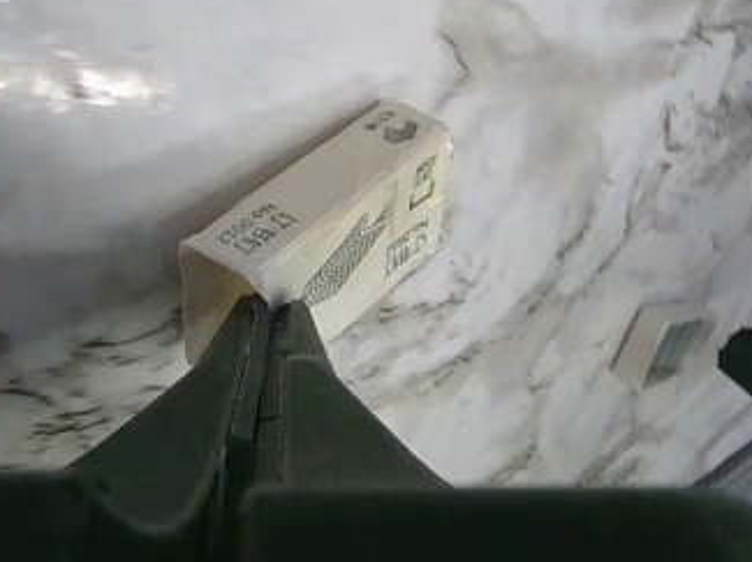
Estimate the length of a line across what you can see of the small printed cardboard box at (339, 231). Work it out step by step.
Real span ≈ 6.1 cm
Edge pixels: (186, 341), (452, 151)
Span in pixels = sqrt((452 - 186)^2 + (341 - 151)^2) = 327 px
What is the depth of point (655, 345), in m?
0.345
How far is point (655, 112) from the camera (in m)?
0.273
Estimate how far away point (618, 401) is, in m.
0.381
